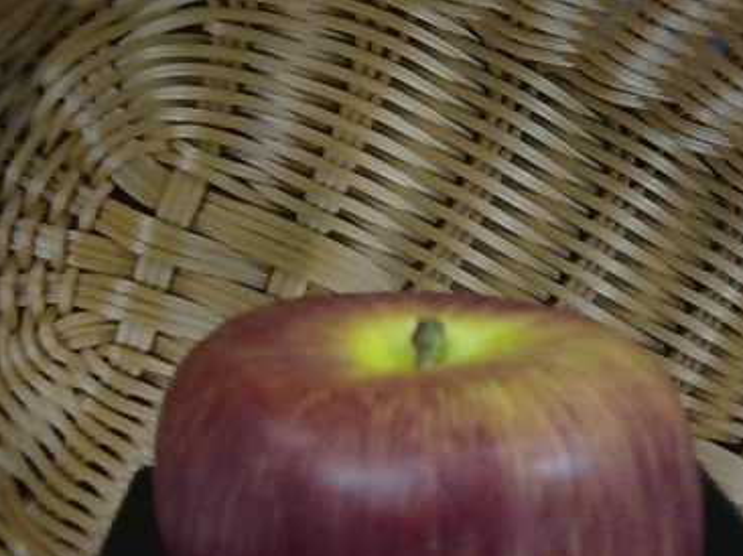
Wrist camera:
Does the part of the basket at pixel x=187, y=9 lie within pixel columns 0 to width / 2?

Yes.

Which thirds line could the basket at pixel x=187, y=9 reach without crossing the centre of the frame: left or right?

Left.

